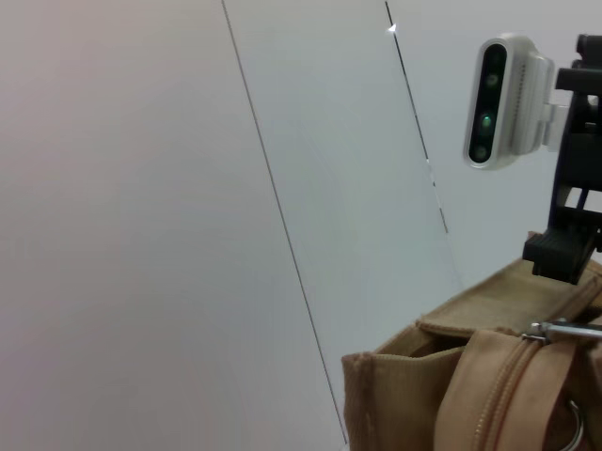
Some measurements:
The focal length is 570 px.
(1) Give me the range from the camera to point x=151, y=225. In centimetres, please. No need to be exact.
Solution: approximately 50 cm
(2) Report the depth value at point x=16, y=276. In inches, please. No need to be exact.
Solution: approximately 16 in
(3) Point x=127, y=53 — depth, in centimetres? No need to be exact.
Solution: approximately 52 cm
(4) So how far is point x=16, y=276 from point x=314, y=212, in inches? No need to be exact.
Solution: approximately 14 in
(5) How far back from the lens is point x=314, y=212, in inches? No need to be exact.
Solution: approximately 27 in
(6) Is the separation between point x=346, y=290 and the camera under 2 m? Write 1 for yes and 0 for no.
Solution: 1
